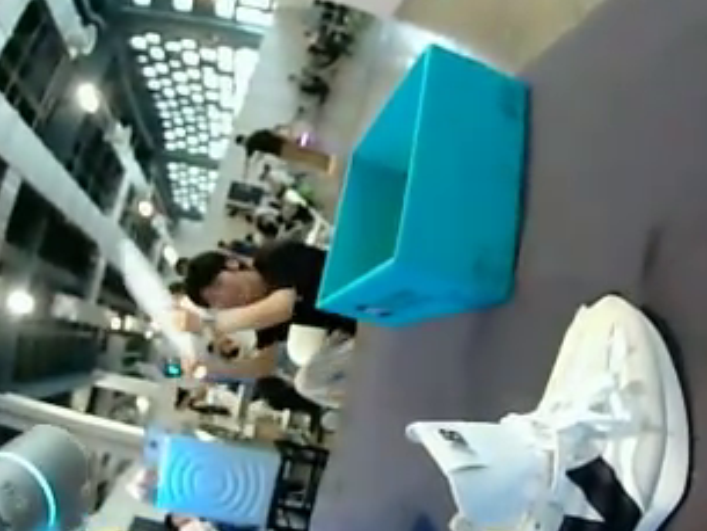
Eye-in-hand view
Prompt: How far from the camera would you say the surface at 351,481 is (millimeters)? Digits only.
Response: 816

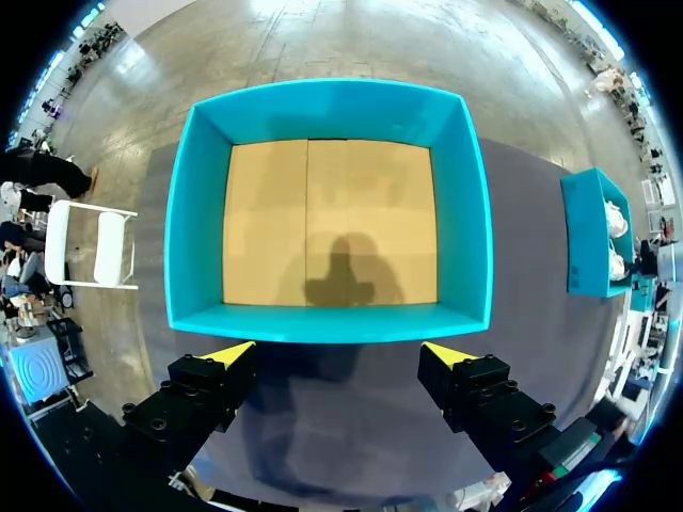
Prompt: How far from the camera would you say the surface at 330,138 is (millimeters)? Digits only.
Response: 340

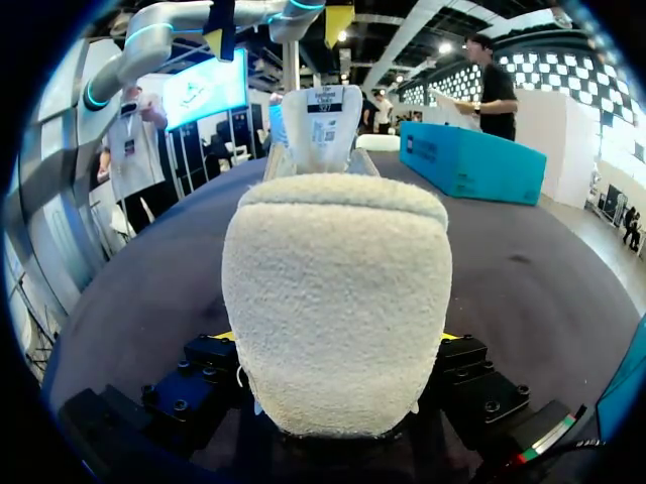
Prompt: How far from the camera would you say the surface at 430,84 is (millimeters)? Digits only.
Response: 4993

